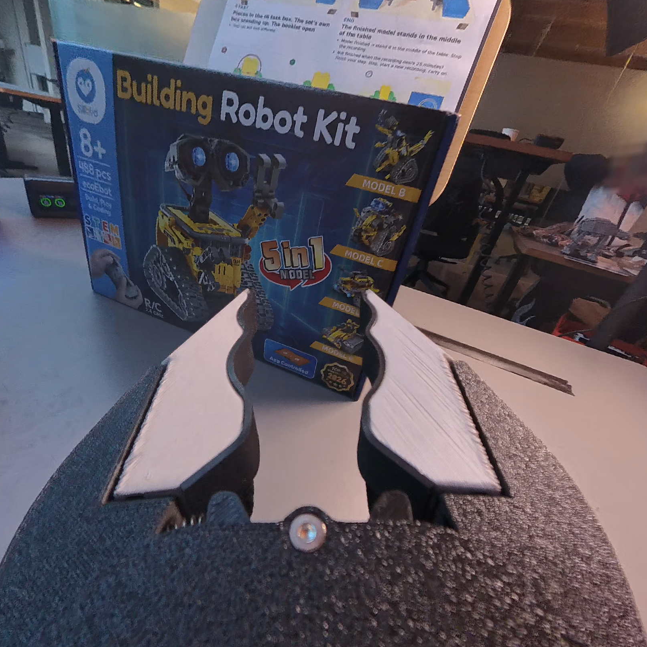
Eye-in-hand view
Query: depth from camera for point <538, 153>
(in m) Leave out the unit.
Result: 1.34
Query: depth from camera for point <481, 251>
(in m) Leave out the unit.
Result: 1.85
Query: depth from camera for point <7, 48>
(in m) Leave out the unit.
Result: 4.37
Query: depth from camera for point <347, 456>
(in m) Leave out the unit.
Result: 0.24
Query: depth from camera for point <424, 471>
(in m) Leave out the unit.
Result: 0.07
